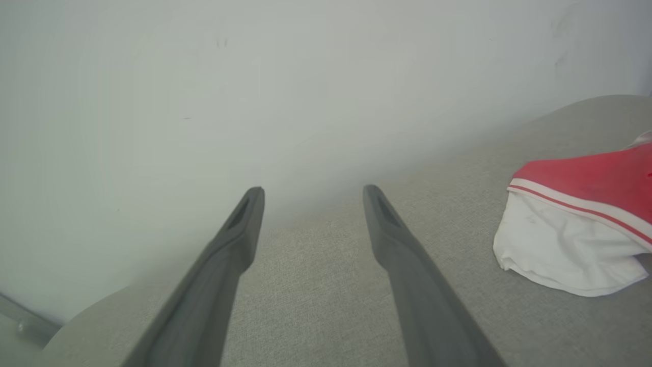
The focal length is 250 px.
Q: How far do you reckon the spot at x=541, y=228 is from the spot at x=94, y=189?
[A] 676 mm
[B] 462 mm
A: A
Q: How far is the spot at x=347, y=137 from where the picture was taken?
[A] 526 mm
[B] 1139 mm
A: A
Q: Distance, the spot at x=591, y=90 to the spot at x=239, y=354?
[A] 1577 mm
[B] 1041 mm
A: B
Q: the spot at x=94, y=189 further from lens than the spot at x=541, y=228
[A] No
[B] Yes
A: B
Q: Compute the depth of the spot at x=276, y=47 in camera coordinates.
[A] 415 mm
[B] 139 mm
[C] 240 mm
A: A
Q: depth from camera for the spot at x=591, y=90
[A] 667 mm
[B] 1267 mm
[C] 351 mm
A: A
Q: Please tell me the depth of the spot at x=239, y=354 as seen from the camera.
[A] 111 mm
[B] 161 mm
[C] 76 mm
[D] 235 mm
A: D
